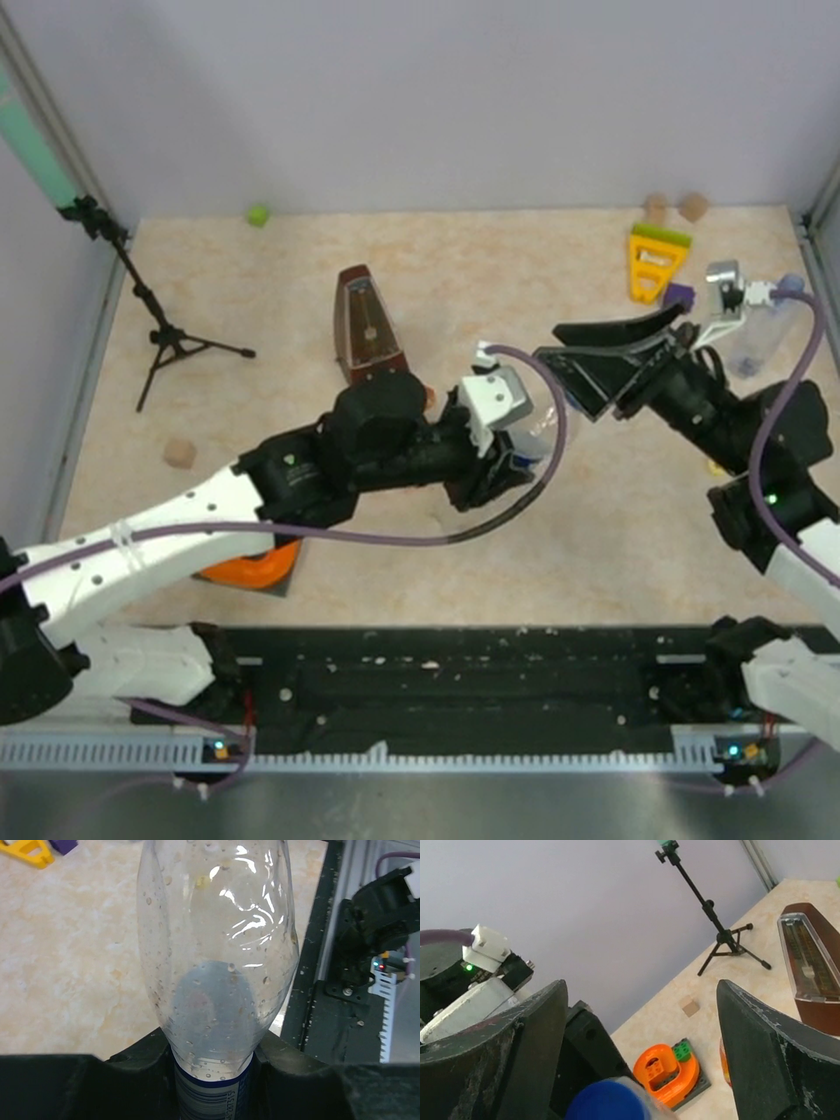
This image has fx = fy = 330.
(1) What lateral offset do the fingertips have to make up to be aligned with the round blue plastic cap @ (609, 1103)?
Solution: 1.1 cm to the left
